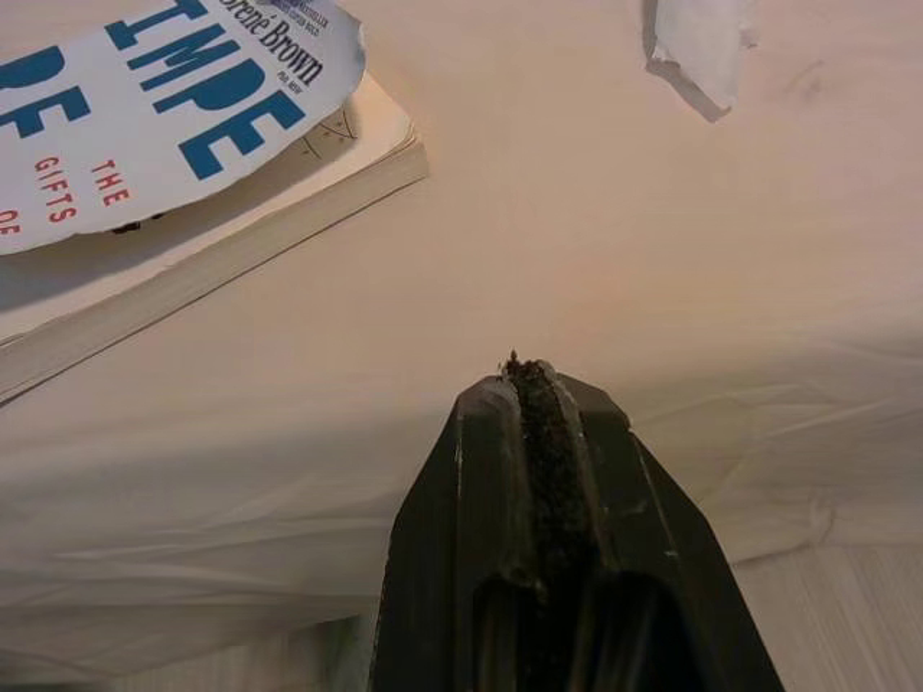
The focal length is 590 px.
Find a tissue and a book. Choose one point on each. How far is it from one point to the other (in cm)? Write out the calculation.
Tissue: pixel (703, 36), depth ≈ 20.6 cm
Book: pixel (157, 87), depth ≈ 18.7 cm
Offset across the image ≈ 18.4 cm
Depth offset = 20.6 - 18.7 = 1.9 cm
Distance = √(offset across the image² + depth offset²) = √(18.4² + 1.9²) = 18.5 cm
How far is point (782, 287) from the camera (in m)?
0.164
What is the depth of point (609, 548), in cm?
6.1
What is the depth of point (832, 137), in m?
0.184
